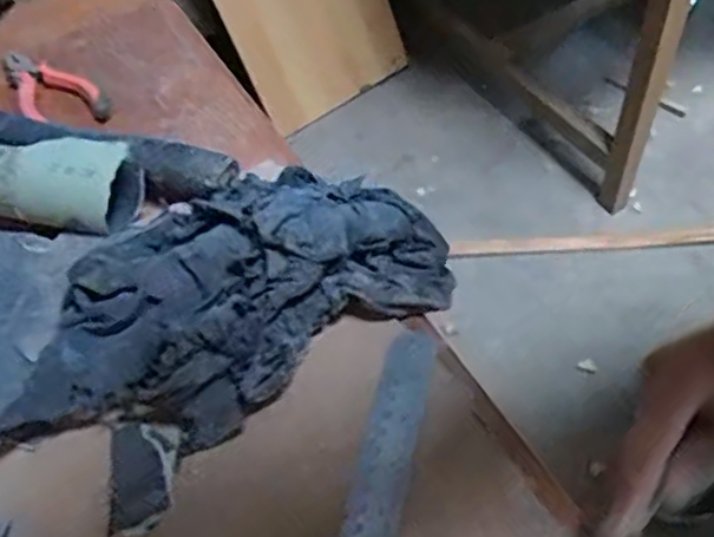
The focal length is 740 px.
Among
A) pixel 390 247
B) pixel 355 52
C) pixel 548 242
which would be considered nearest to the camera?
pixel 390 247

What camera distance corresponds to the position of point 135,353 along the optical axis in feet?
1.353

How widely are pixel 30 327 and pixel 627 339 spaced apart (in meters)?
1.035

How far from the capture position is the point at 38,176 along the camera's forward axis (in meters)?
0.484

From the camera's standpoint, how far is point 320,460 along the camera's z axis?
0.408m

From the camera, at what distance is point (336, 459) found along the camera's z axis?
0.406 m

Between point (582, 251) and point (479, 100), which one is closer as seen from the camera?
point (582, 251)

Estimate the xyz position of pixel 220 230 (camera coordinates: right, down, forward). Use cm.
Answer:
(-7.5, -2.3, 43.4)

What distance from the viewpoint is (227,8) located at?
1553 mm

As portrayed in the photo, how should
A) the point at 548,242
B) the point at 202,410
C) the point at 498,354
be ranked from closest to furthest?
the point at 202,410 < the point at 498,354 < the point at 548,242

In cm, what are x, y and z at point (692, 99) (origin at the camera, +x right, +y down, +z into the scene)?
(77.0, -38.7, 158.1)

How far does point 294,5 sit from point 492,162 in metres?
0.581

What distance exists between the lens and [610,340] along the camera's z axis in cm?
126.1

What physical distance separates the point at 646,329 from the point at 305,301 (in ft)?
3.256

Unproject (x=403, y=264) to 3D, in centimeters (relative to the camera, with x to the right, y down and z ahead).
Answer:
(3.0, -0.3, 46.4)

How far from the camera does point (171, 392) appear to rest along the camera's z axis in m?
0.405

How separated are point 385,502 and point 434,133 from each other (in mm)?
1304

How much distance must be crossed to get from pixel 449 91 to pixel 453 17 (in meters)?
0.279

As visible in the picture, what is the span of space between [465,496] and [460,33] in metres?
1.562

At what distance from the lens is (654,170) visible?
4.854 feet

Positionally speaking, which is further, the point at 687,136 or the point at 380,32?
the point at 380,32

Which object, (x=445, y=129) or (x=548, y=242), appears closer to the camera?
(x=548, y=242)

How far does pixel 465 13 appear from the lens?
6.142 feet
